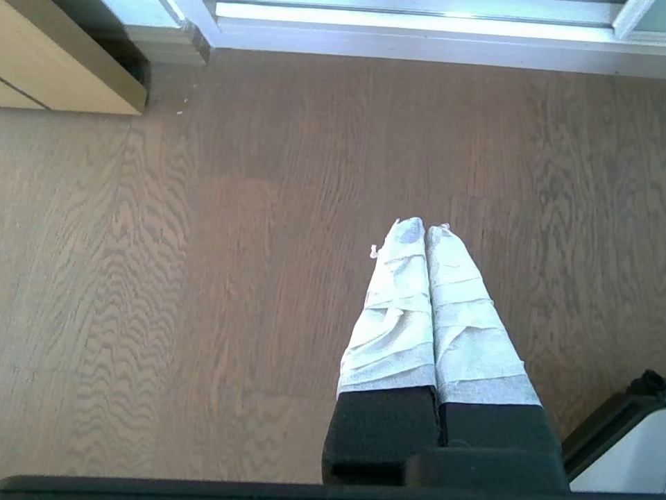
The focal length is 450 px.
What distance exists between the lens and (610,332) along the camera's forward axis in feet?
2.066

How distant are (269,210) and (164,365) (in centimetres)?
28.7

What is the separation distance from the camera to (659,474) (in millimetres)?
371

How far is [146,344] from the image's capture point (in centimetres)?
72.1

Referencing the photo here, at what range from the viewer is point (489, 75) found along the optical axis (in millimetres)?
721

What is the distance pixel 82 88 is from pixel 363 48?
1.408 ft

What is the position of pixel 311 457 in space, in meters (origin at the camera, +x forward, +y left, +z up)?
(0.659, 0.029, -0.303)

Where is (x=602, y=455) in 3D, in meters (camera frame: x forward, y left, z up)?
(0.381, -0.246, -0.188)

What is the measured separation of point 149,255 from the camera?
2.445ft

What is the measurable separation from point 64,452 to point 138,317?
0.224 metres

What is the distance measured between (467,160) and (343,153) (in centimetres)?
20.1

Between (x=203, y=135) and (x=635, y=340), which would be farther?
(x=203, y=135)

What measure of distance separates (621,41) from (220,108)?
0.634 m

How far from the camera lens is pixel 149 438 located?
0.696m

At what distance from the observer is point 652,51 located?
633mm

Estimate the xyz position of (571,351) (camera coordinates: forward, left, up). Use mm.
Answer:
(633, -357, -151)

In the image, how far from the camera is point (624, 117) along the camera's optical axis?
0.679 metres

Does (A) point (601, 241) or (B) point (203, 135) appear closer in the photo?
(A) point (601, 241)

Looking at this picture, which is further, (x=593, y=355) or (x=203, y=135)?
(x=203, y=135)

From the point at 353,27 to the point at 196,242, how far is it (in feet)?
1.366

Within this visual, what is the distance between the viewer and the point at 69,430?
2.344 ft
